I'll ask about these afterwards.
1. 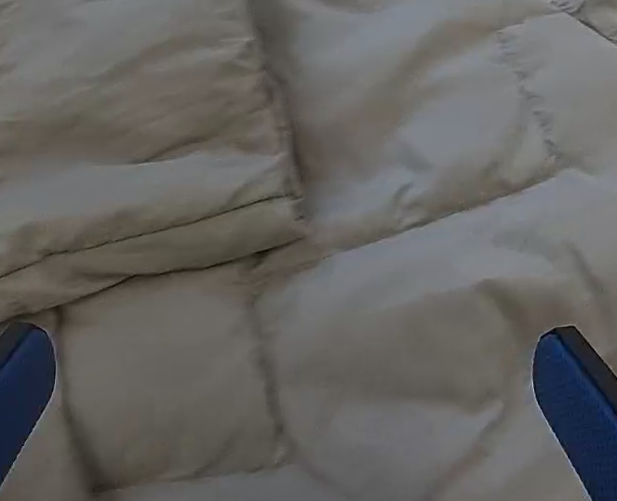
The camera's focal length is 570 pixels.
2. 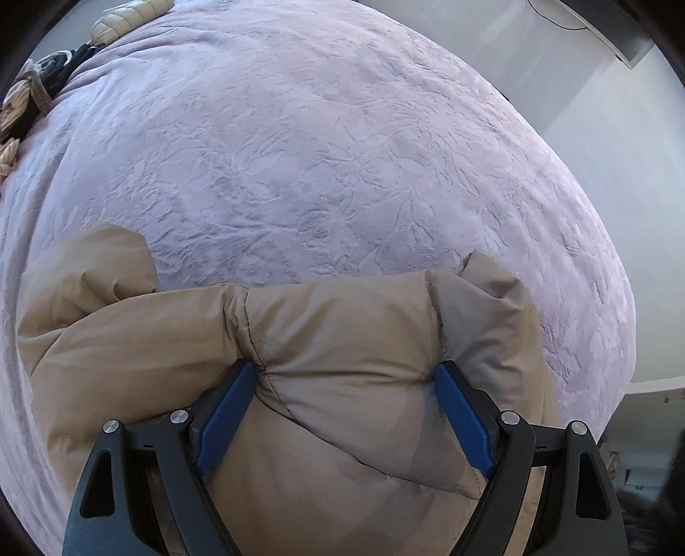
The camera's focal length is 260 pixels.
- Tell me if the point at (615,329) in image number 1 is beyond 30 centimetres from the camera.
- No
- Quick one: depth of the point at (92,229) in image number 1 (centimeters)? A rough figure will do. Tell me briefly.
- Estimated at 15 centimetres.
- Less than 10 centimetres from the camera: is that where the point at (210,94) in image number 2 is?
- No
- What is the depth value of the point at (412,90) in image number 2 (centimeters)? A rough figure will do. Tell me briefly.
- Close to 27 centimetres.
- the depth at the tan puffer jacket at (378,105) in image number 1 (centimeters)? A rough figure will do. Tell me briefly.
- About 17 centimetres from the camera.
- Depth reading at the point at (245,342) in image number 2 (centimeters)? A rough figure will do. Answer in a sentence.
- The camera is 12 centimetres from the point at (245,342) in image number 2.
